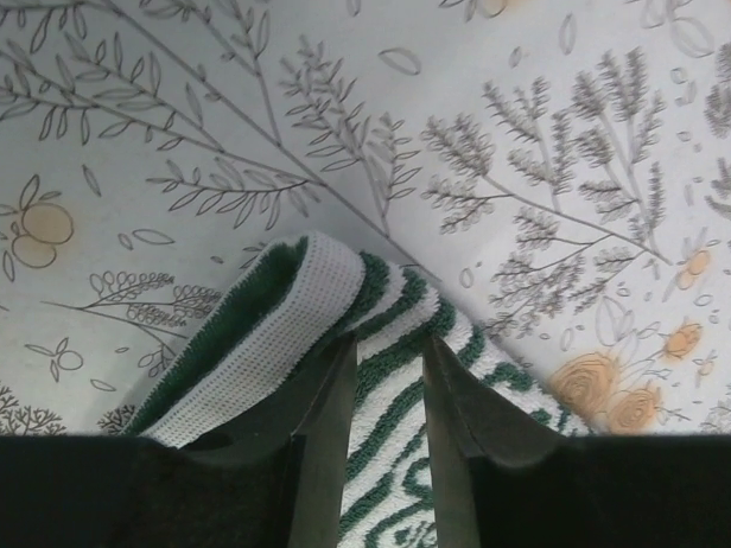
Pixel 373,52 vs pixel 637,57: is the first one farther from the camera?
No
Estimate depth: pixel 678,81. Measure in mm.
159 mm
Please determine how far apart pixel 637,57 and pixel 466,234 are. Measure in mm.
76 mm
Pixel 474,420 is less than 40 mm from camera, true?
No
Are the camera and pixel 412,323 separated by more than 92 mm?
Yes
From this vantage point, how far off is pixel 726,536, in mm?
29 mm
